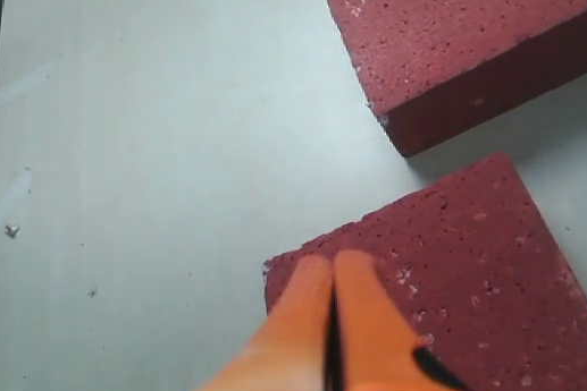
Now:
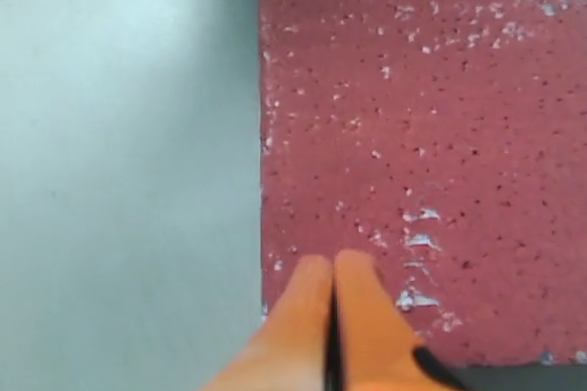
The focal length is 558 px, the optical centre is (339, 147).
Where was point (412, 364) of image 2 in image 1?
on the gripper
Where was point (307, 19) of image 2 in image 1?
out of view
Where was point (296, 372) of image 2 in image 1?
on the gripper
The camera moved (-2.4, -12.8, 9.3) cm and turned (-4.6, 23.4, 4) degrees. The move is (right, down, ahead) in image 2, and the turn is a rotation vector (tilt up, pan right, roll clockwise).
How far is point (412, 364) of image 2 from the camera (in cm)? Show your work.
Match in image 1: it moves with the camera, so can't triangulate
Depth ≈ 7.6 cm
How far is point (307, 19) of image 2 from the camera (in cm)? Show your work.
Match in image 1: out of view, so can't triangulate
Depth ≈ 18.8 cm
